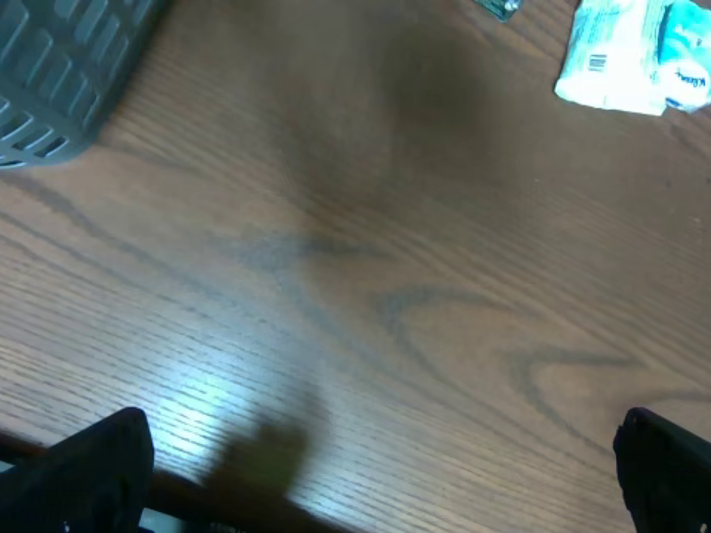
Prompt: What depth does the camera see pixel x=379, y=375 at?
1. 17.3cm
2. 8.9cm
3. 65.3cm
4. 33.6cm
Response: 4

Prompt: When you look at this photo, can you tell me which of the two, pixel x=412, y=243 or pixel x=19, y=480, is positioned farther away from the camera that took it?
1. pixel x=19, y=480
2. pixel x=412, y=243
Response: 2

Prompt: Work out how far pixel x=465, y=83 is from the camera's viewpoint.
1. 35.6cm
2. 71.1cm
Response: 1

Prompt: From this vantage point, how far off is pixel x=345, y=484?
1. 58.3cm
2. 32.9cm
Response: 2

Prompt: depth of pixel x=643, y=117
1. 13.4cm
2. 22.6cm
3. 38.0cm
Response: 3

Prompt: Pixel x=488, y=320 — depth?
1. 50.9cm
2. 35.1cm
Response: 2

